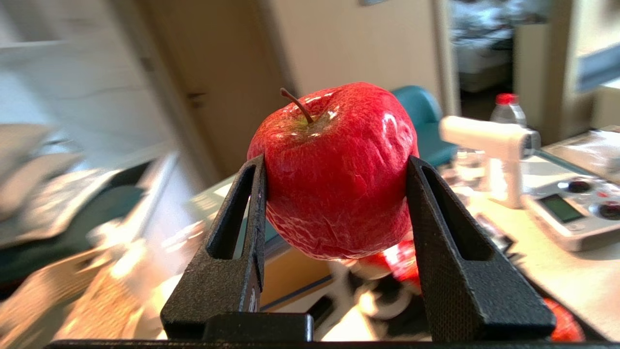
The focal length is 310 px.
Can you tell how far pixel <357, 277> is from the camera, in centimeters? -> 71.9 centimeters
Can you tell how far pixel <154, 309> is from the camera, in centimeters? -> 71.6 centimeters
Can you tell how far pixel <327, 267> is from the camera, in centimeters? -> 72.9 centimeters
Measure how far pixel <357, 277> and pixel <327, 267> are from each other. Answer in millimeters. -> 73 millimeters
